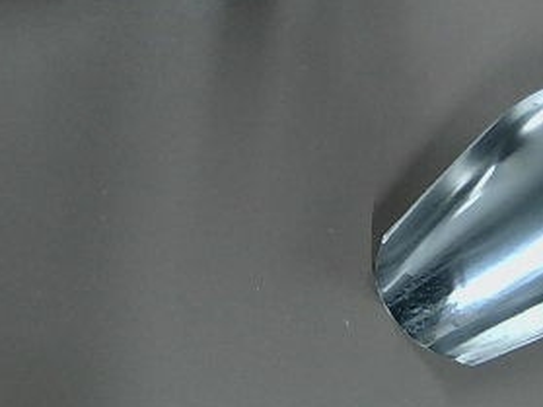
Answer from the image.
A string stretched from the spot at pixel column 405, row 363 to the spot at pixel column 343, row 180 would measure 9cm.
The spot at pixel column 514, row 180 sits 40cm from the camera.
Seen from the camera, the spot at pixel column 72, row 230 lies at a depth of 41cm.
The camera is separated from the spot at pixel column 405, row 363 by 42cm.
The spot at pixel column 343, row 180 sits 42cm from the camera.
